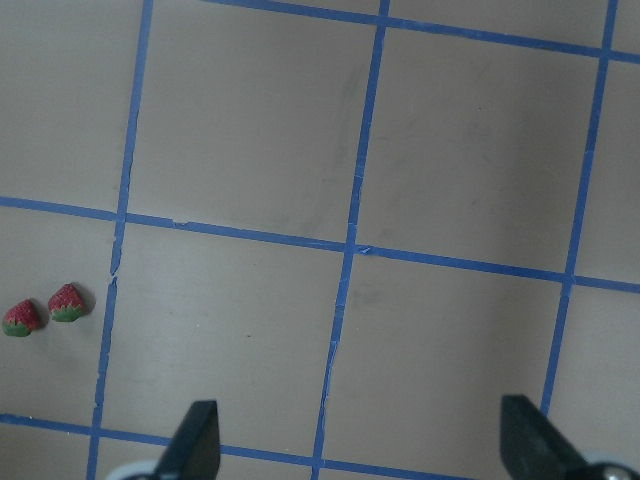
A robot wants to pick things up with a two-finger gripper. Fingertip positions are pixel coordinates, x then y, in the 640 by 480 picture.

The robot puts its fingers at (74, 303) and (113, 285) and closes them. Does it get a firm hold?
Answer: No

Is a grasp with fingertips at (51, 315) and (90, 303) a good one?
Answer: Yes

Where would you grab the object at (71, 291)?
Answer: [[44, 312], [94, 295]]

